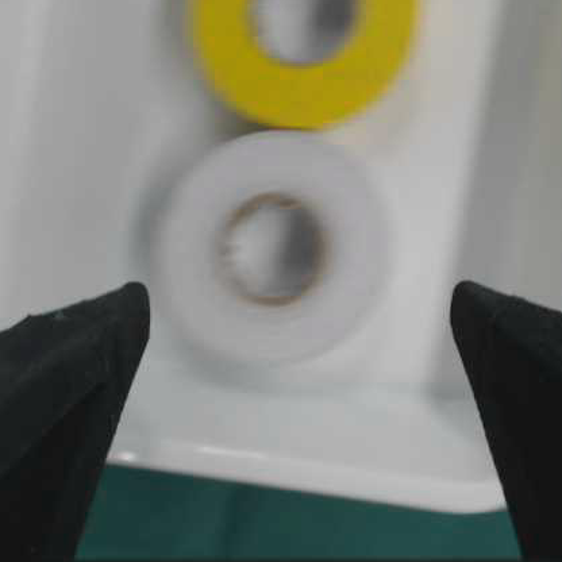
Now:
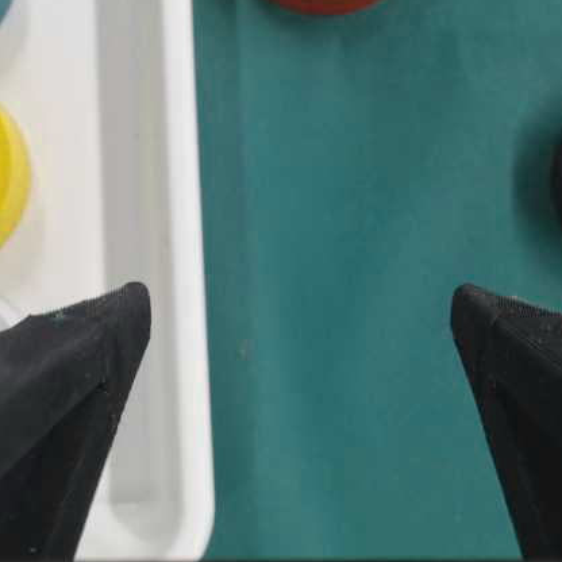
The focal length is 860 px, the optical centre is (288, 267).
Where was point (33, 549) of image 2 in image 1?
on the gripper
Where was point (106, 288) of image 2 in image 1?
[471, 176]
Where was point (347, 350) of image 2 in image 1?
out of view
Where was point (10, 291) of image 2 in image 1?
[372, 158]
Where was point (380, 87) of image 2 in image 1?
out of view
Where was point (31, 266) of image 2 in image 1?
[396, 138]
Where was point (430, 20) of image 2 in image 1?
out of view
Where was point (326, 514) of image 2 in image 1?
out of view
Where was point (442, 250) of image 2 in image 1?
out of view
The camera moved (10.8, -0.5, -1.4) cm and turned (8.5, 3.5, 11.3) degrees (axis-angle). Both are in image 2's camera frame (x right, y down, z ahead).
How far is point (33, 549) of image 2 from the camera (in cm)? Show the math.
Match in image 1: it moves with the camera, so can't triangulate
Estimated depth: about 12.4 cm
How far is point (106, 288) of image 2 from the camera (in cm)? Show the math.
Match in image 1: (471, 176)
Lens distortion: small
Without the rotation = (471, 176) rotated by (-8.5, -3.5, -11.3) degrees = (407, 275)
Shift in x = 407 - 106 = 301 px
Pixels from centre = 407 - 288 = 119 px
Depth = (focal length * move right - pixels from centre * move ahead) / shift = (860 * 10.8 - 119 * (-1.4)) / 301 = (9288 - (-166.6)) / 301 = 9454.6 / 301 = 31.4 cm
